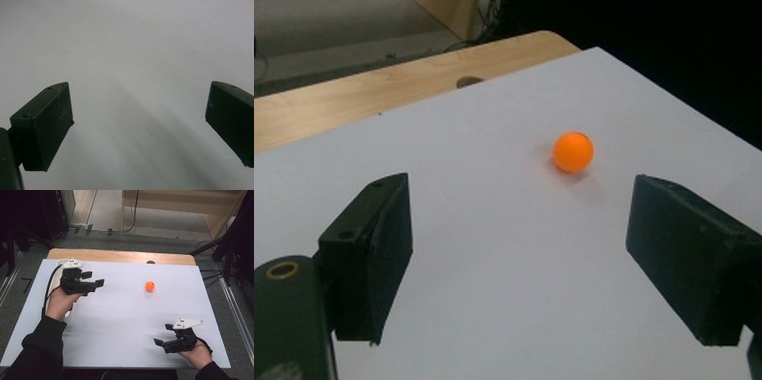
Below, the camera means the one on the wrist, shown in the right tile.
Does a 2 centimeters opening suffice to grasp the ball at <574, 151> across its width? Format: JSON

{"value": false}

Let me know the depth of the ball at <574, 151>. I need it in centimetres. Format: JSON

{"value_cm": 34.4}

